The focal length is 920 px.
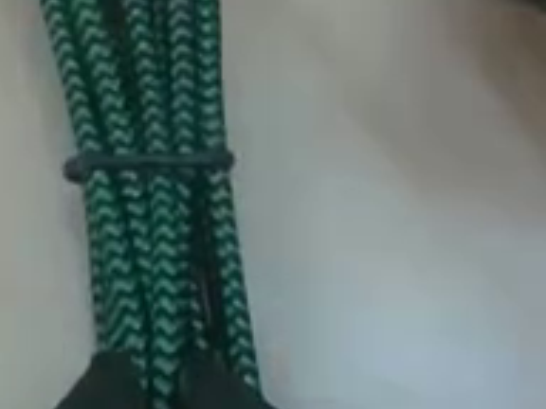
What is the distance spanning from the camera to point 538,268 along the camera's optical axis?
0.409 ft

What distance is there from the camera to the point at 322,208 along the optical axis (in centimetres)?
12.6

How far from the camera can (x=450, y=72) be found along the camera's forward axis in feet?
0.45

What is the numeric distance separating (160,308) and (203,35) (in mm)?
39

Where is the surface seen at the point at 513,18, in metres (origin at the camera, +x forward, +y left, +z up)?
(0.140, -0.032, 0.026)

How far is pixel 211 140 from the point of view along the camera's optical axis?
0.12 m

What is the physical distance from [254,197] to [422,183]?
0.072 ft

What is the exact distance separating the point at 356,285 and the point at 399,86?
3.0 centimetres

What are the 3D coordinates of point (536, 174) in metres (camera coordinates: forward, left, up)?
(0.130, -0.033, 0.004)

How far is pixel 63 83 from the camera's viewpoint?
11.9cm

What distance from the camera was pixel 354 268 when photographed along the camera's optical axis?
12.3 centimetres

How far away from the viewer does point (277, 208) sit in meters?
0.12

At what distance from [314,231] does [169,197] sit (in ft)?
0.07

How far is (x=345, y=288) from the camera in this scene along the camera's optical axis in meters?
0.12

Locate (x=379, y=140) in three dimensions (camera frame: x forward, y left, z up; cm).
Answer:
(13.1, -1.3, 0.9)

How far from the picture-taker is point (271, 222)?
0.12 m
